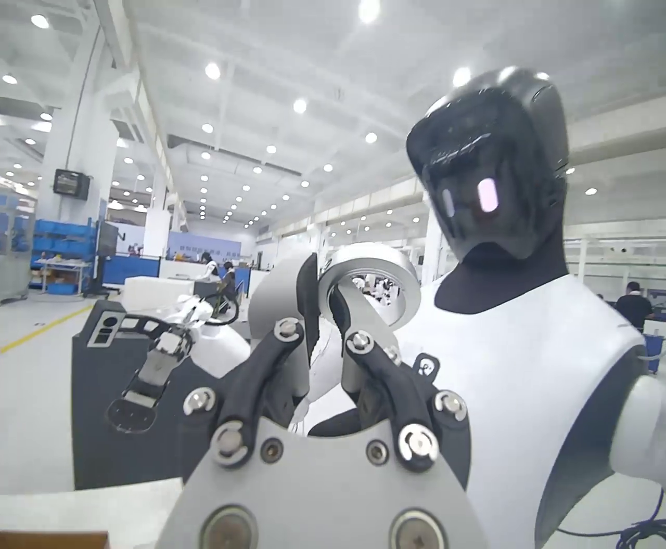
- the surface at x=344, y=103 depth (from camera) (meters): 4.54
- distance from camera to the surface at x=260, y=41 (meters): 3.60
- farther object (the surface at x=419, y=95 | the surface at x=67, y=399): surface at x=419, y=95
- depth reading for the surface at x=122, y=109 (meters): 4.98
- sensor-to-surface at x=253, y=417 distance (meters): 0.06
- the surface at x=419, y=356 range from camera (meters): 0.29
